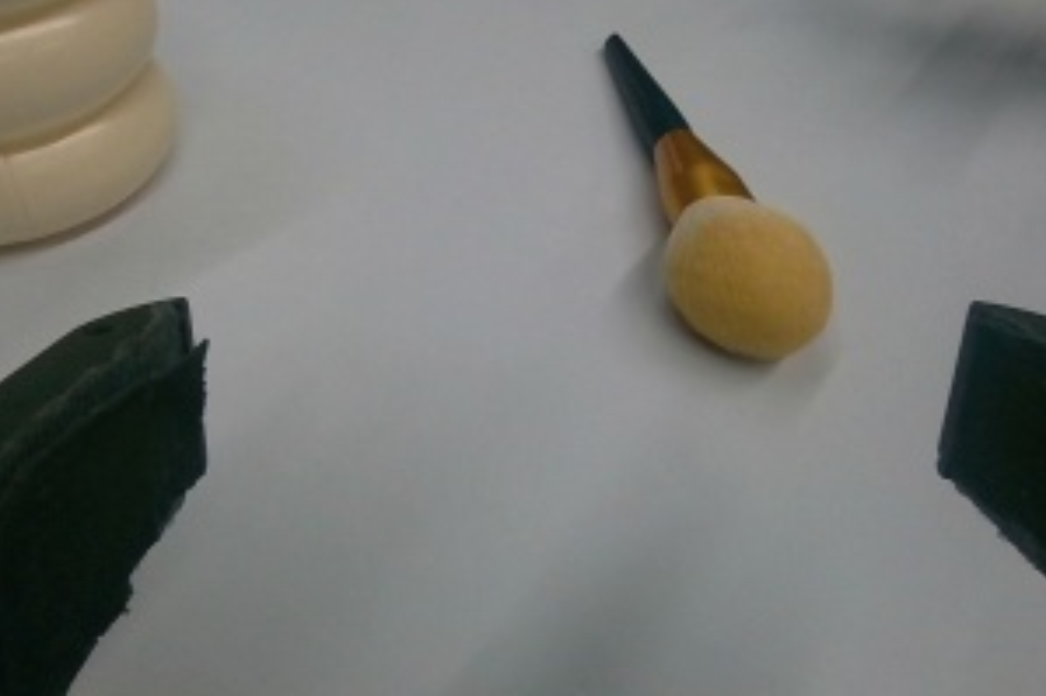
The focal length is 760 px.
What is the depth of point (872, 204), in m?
0.291
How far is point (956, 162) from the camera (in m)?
0.322
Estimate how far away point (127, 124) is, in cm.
22.1
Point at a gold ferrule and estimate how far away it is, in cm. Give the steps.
Position in the image: (697, 176)
Edges: (659, 181), (722, 161)
Size in the image = √((722 - 659)² + (181 - 161)²) = 66 px
True size ≈ 2.3 cm
Depth = focal length · true size / size in the image = 760 · 2.3 / 66 = 26.5 cm
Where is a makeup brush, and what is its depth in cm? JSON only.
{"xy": [746, 274], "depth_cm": 20.5}
